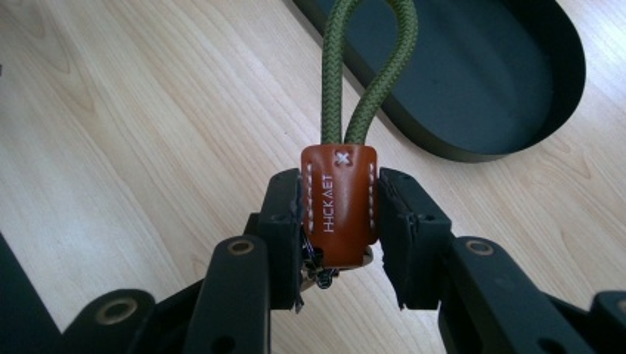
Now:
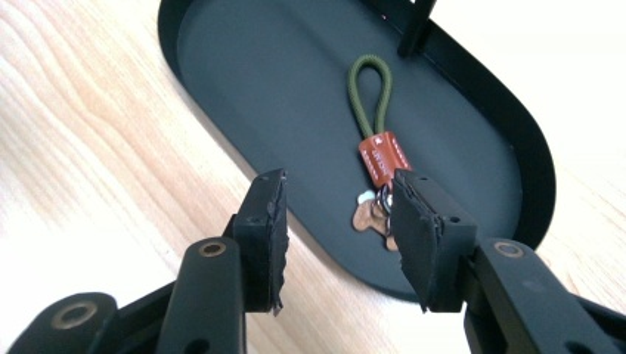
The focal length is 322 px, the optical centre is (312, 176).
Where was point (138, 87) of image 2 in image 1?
out of view
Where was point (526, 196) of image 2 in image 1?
[556, 95]
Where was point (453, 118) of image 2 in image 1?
[502, 29]
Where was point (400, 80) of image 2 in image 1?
out of view
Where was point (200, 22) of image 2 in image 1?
out of view
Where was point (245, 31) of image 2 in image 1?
out of view
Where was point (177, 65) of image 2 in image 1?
out of view
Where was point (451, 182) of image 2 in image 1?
[496, 78]
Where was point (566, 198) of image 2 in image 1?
[587, 101]
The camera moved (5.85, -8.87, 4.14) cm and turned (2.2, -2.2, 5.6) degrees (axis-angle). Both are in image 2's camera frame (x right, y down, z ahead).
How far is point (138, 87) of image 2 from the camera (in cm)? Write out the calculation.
Same point in image 1: out of view, so can't triangulate
Estimated depth ≈ 23.7 cm
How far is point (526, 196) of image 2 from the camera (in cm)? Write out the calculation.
Same point in image 1: (556, 95)
Lens distortion: small
With the camera's turn undone = (556, 95) rotated by (-2.2, 2.2, -5.6) degrees = (565, 81)
Disparity in y = 81 - 196 = -115 px
Pixels from centre = 81 - 176 = -95 px
Depth = (focal length · move down - pixels from centre · move ahead) / disparity = (322 · (-8.87) - (-95) · 4.14) / (-115) = (-2856.14 - (-393.3)) / (-115) = -2462.84 / (-115) = 21.4 cm
